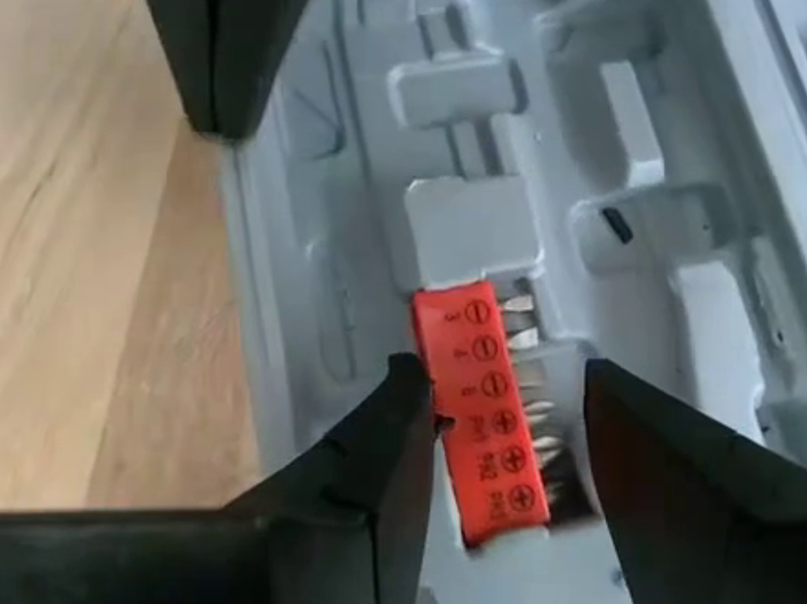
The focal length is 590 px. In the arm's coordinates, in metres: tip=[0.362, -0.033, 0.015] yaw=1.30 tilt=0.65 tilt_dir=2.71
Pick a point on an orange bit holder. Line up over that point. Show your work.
Orange bit holder: at (484, 410)
Where the gripper would land: (512, 390)
Gap right in the image ~ -0.005 m
Gap up in the image ~ -0.004 m
Image right, in the arm's axes = (cos(yaw), sin(yaw)) = (cos(1.30), sin(1.30)) = (0.267, 0.964)
Image up, in the arm's axes = (-sin(yaw), cos(yaw)) = (-0.964, 0.267)
Move = gap right * image right + gap up * image up = -0.005 * (0.267, 0.964) + (-0.004) * (-0.964, 0.267) = (0.003, -0.006) m
New position = tip + move = (0.362, -0.033) + (0.003, -0.006) = (0.365, -0.039) m
Distance to move = sqrt(0.003**2 + (-0.006)**2) = 0.007 m
Lined up to begin with (within 0.02 m)? 0.007 < 0.02, so yes
